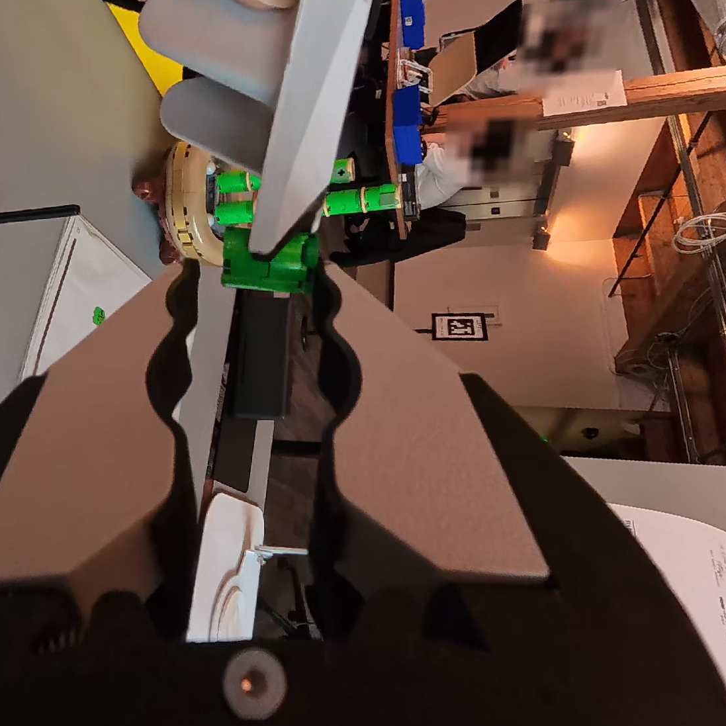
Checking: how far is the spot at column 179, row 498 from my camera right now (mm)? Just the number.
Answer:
72
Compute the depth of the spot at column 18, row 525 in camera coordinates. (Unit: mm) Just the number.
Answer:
63
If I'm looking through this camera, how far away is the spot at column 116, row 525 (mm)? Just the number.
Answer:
66
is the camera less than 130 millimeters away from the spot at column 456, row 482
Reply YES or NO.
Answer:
YES
